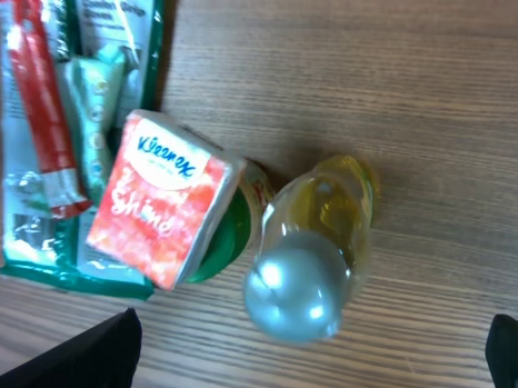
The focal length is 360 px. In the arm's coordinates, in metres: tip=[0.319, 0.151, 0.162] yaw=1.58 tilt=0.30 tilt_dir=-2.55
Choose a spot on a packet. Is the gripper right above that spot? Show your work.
Packet: pixel (175, 178)
Spot straight below the gripper: (318, 312)
Error right in the picture ≈ -0.076 m
Error up in the picture ≈ 0.030 m
Picture right, in the arm's axes = (cos(yaw), sin(yaw)) = (cos(1.58), sin(1.58)) = (-0.009, 1.000)
Picture up, in the arm's axes = (-sin(yaw), cos(yaw)) = (-1.000, -0.009)
Move = error right × picture right + error up × picture up = -0.076 × (-0.009, 1.000) + 0.030 × (-1.000, -0.009) = (-0.029, -0.076) m
Goal = tip + move = (0.319, 0.151) + (-0.029, -0.076) = (0.290, 0.075) m
Length of the move = √((-0.029)² + (-0.076)²) = 0.081 m
Lined up (within 0.02 m)? 0.081 ≥ 0.02, so no
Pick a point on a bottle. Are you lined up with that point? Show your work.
Bottle: pixel (308, 272)
Spot straight below the gripper: (318, 312)
Error right in the picture ≈ -0.003 m
Error up in the picture ≈ 0.011 m
Picture right, in the arm's axes = (cos(yaw), sin(yaw)) = (cos(1.58), sin(1.58)) = (-0.009, 1.000)
Picture up, in the arm's axes = (-sin(yaw), cos(yaw)) = (-1.000, -0.009)
Move = error right × picture right + error up × picture up = -0.003 × (-0.009, 1.000) + 0.011 × (-1.000, -0.009) = (-0.011, -0.003) m
Goal = tip + move = (0.319, 0.151) + (-0.011, -0.003) = (0.308, 0.148) m
Length of the move = √((-0.011)² + (-0.003)²) = 0.011 m
Lined up (within 0.02 m)? 0.011 < 0.02, so yes
